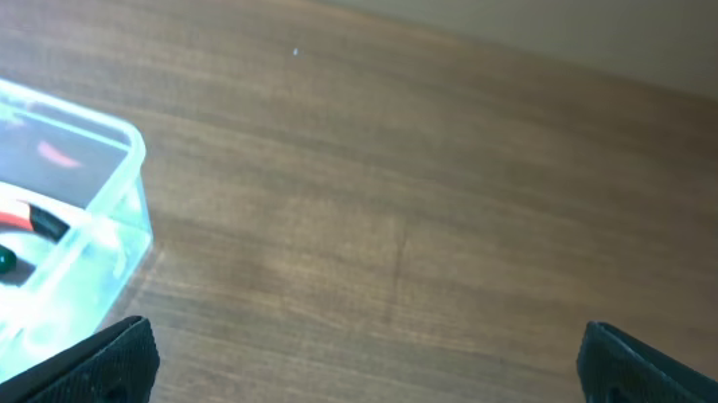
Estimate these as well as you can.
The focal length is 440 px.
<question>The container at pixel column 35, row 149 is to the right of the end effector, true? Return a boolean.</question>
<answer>false</answer>
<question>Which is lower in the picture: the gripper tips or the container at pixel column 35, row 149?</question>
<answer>the gripper tips</answer>
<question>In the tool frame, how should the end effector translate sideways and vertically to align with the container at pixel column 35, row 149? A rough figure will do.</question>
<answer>204mm to the left, 21mm down</answer>
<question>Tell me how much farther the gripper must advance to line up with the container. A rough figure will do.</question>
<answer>175mm</answer>
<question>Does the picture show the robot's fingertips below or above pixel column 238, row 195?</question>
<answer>below</answer>
